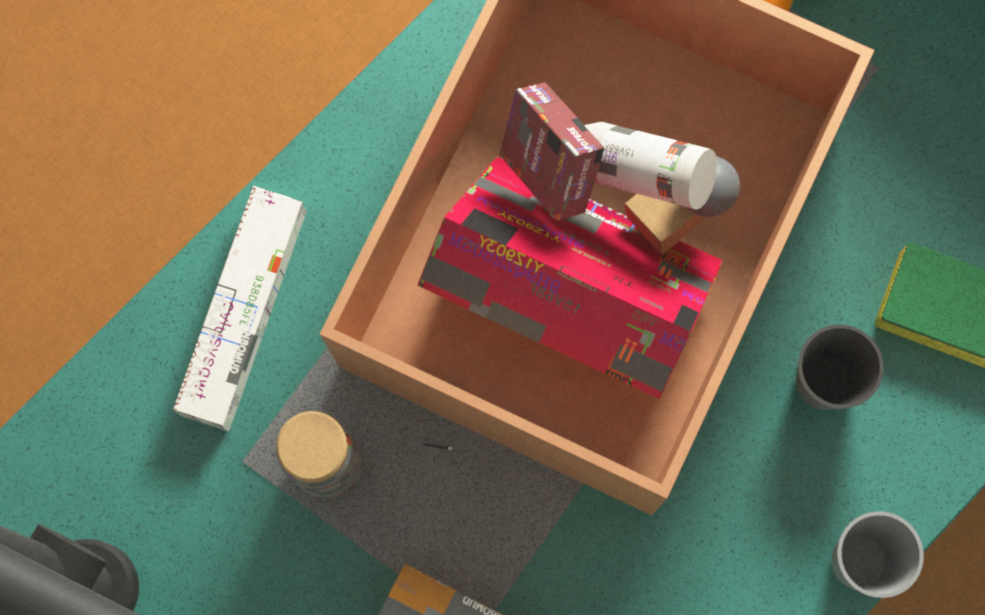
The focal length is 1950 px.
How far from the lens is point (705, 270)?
5.382 feet

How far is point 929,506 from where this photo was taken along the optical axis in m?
1.67

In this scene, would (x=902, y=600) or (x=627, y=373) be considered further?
(x=902, y=600)

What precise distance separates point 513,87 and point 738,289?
0.27m

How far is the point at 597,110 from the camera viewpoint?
1.74 meters

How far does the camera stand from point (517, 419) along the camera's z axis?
151.9 centimetres

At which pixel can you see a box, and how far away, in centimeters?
[570, 279], 153.5 centimeters

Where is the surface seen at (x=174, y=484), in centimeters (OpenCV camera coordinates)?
(-27.5, 15.3, 168.4)

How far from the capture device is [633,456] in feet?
5.51

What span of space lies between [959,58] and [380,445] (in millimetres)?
621

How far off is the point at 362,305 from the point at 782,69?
41.7 centimetres

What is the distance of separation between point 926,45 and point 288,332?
625mm

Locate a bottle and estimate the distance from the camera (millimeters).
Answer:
(655, 165), 1534 millimeters

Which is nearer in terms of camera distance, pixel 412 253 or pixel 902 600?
pixel 412 253

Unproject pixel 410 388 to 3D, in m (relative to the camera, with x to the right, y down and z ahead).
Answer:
(-0.067, 0.067, 1.602)

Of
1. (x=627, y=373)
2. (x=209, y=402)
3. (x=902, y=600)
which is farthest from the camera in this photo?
(x=902, y=600)

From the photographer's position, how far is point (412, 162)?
1557mm

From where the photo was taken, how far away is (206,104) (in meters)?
2.56

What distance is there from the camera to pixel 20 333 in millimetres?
2504
